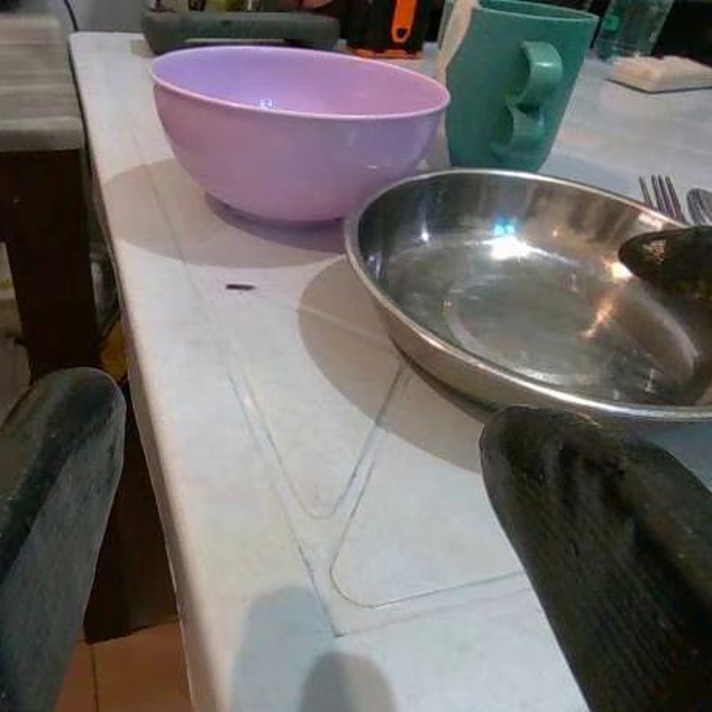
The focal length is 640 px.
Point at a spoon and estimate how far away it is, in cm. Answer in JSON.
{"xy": [709, 266], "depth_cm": 24.0}
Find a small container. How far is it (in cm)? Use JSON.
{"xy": [615, 32], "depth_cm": 80.9}
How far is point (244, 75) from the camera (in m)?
0.355
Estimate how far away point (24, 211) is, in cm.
45.5
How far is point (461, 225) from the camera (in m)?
0.290
